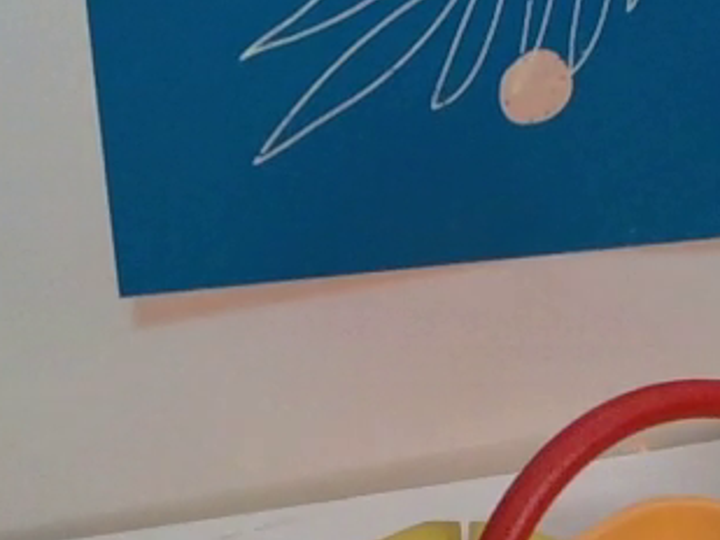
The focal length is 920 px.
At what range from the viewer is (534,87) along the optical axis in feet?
1.343

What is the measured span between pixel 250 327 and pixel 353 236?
65mm

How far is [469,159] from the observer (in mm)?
420

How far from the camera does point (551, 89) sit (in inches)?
16.20

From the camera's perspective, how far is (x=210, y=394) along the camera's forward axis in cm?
44.9

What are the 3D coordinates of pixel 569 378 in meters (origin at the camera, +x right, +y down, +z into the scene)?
(0.115, 0.059, 0.495)

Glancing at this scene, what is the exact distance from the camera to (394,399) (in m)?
0.476

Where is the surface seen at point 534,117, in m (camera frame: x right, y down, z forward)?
(0.081, -0.071, 0.417)

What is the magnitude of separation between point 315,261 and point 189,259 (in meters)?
0.056

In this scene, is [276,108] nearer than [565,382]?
Yes

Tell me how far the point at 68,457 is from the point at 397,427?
6.30 inches

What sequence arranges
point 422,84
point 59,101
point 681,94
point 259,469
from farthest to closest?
point 259,469 → point 681,94 → point 422,84 → point 59,101

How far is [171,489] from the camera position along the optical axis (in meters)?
0.470

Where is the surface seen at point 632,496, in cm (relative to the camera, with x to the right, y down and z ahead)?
(14.7, 12.3, 48.7)

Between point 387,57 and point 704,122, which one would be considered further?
point 704,122

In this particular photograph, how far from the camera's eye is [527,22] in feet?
1.294

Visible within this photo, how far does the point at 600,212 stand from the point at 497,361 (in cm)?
9.5

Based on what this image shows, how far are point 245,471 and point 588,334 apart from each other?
19.2 centimetres

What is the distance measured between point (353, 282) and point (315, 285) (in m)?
0.018

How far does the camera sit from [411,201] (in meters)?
0.424

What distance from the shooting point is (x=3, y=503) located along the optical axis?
0.453 metres

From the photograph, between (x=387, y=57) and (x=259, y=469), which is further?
(x=259, y=469)

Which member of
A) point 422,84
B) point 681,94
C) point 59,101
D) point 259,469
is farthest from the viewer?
point 259,469
